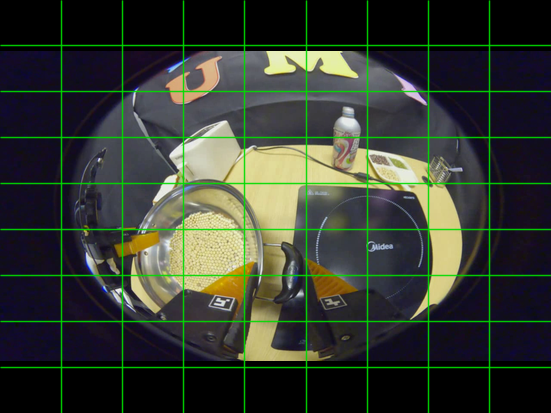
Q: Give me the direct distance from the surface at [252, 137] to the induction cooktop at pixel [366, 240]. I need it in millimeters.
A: About 620 millimetres.
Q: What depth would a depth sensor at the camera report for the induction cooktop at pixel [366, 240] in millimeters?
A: About 178 millimetres.
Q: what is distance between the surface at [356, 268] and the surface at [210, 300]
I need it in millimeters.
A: About 185 millimetres.
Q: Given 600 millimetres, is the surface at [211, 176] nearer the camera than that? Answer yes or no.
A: Yes.
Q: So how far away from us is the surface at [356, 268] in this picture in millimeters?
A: About 157 millimetres.
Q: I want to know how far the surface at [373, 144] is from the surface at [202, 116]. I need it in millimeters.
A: About 800 millimetres.
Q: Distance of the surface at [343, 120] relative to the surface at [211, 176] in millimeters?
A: About 375 millimetres.
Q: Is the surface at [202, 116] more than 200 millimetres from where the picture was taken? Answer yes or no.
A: Yes.
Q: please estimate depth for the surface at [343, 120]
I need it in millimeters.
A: About 229 millimetres.
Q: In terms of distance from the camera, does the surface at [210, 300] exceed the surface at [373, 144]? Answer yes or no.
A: No.
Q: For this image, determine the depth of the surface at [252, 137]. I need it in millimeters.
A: About 556 millimetres.
